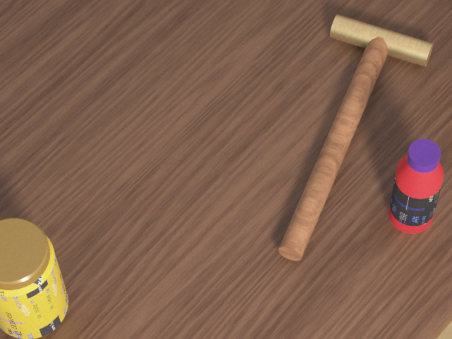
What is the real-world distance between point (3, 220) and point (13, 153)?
0.193 m

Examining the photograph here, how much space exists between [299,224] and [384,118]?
17.3 centimetres

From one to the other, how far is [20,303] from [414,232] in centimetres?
40.0

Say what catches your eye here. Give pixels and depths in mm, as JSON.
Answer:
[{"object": "bottle", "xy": [417, 187], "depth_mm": 1158}]

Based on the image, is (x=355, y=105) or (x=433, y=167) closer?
(x=433, y=167)

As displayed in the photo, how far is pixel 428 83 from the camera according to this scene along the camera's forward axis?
4.348ft

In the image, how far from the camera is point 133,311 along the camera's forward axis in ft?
3.910

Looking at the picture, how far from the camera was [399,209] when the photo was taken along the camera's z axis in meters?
1.203

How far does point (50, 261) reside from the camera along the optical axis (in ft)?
3.626

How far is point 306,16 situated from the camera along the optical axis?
4.516ft

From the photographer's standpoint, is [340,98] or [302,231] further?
[340,98]

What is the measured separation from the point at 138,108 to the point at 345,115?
224 millimetres

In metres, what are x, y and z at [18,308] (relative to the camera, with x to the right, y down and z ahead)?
(-0.190, 0.127, 1.114)

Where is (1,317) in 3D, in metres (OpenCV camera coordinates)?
(-0.209, 0.138, 1.141)

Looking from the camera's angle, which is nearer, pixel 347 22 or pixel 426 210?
pixel 426 210

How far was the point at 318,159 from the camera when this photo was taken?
49.38 inches

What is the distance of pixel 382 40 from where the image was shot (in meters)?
1.325

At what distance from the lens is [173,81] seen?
4.376 feet
